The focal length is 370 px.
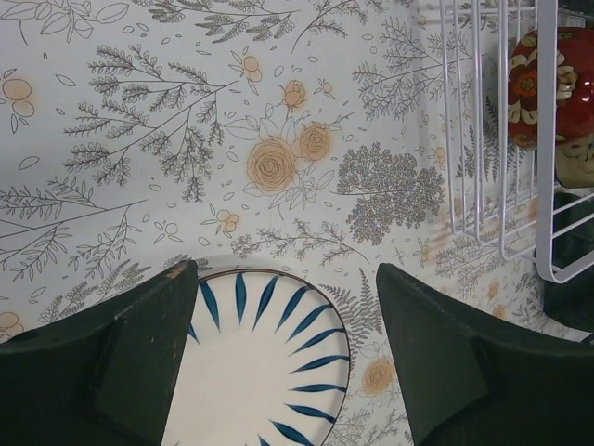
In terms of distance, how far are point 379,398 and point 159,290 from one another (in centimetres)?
32.9

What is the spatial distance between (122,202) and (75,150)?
0.040m

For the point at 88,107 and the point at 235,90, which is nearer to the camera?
the point at 88,107

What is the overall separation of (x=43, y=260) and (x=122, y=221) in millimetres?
50

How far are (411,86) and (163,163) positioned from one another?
0.224 m

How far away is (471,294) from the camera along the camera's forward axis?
1.347ft

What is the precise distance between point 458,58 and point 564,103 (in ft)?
0.324

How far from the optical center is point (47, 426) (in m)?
0.063

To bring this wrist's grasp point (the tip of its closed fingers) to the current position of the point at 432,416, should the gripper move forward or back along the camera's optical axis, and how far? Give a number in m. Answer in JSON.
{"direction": "back", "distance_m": 0.055}

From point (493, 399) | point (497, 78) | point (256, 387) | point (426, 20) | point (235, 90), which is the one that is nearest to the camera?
point (493, 399)

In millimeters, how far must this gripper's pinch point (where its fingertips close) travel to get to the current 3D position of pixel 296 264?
148

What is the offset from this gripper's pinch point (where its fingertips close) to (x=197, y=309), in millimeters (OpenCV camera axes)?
(-64, 41, 108)

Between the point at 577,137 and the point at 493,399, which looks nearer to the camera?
the point at 493,399

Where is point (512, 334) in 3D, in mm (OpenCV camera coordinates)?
(48, 23, 78)

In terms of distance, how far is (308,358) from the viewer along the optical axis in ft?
1.010

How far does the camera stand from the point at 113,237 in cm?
23.0

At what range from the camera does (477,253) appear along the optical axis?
0.403m

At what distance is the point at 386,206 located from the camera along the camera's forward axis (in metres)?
0.330

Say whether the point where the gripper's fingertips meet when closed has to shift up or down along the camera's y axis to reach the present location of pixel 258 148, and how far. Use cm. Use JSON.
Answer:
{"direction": "up", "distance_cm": 7.5}

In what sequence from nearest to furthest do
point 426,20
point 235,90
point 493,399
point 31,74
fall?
point 493,399
point 31,74
point 235,90
point 426,20

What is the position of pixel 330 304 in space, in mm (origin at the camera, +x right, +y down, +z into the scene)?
(33, 62, 292)

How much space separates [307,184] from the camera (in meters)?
0.289

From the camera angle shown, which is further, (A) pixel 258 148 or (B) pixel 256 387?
(B) pixel 256 387

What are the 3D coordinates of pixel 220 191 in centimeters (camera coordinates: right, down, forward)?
(-4.9, -2.4, 25.7)

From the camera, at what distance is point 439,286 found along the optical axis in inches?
15.04

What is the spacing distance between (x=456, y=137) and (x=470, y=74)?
6.1cm

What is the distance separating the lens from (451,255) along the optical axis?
383 mm
